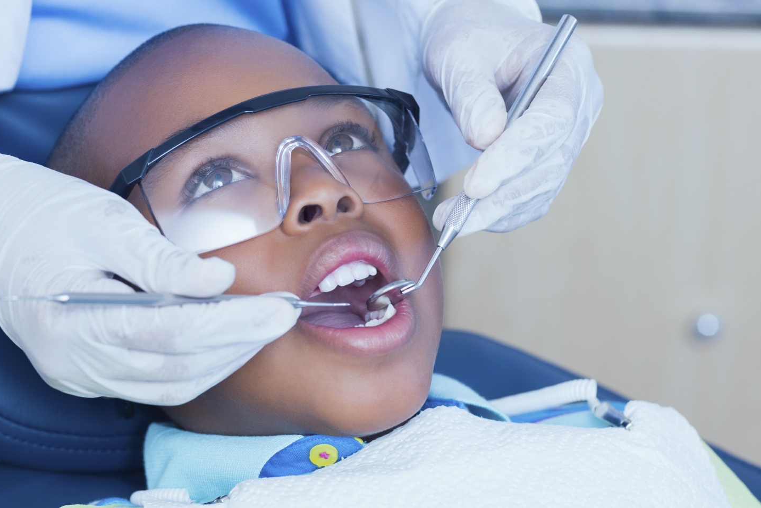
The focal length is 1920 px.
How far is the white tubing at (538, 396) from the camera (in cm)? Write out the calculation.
Edge pixels: (489, 401), (596, 392)
True size ≈ 4.4 cm
Size in pixels = √((596 − 489)² + (401 − 392)²) = 107 px
Distance from the camera = focal length × true size ÷ size in pixels = 1920 × 4.4 ÷ 107 = 79.0 cm
